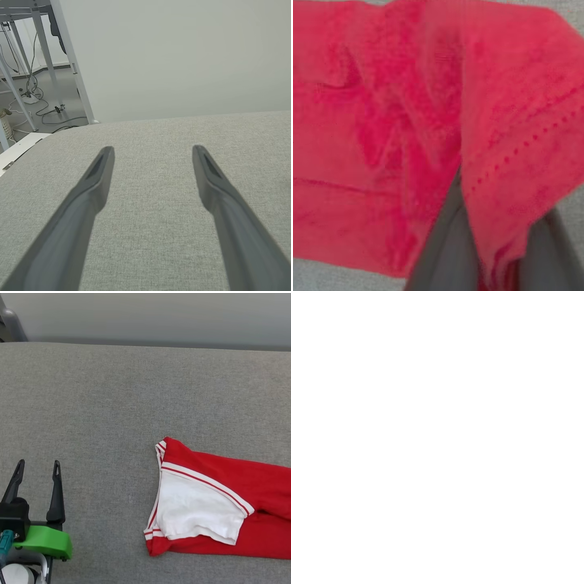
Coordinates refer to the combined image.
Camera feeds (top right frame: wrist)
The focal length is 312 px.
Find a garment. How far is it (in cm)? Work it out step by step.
Location: (334, 90)
Opposite edges: (335, 264), (385, 4)
Size in pixels = √((385 − 335)² + (264 − 4)²) = 265 px
Real size ≈ 14.2 cm
Depth = focal length × real size / size in pixels = 312 × 14.2 / 265 = 16.7 cm
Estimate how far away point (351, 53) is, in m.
0.15
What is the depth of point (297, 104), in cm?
16.7
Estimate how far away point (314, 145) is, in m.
0.16
